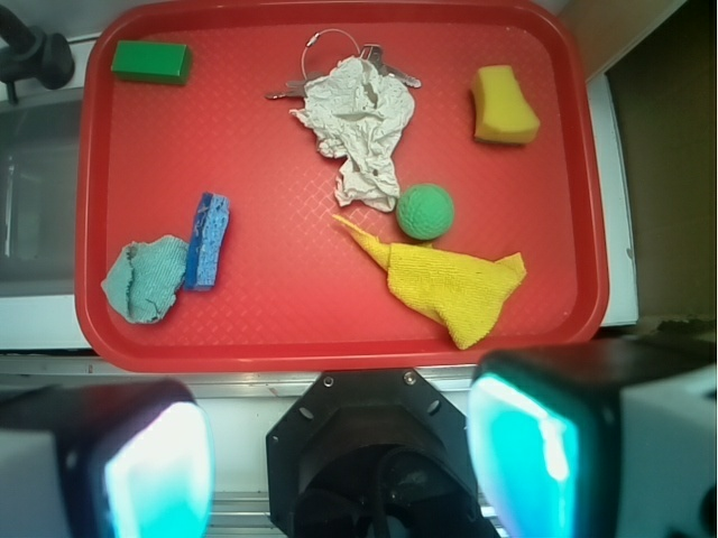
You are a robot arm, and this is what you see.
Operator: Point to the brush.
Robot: I don't see the brush anywhere in the frame.
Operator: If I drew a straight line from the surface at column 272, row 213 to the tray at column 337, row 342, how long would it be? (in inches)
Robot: ~4.3 inches
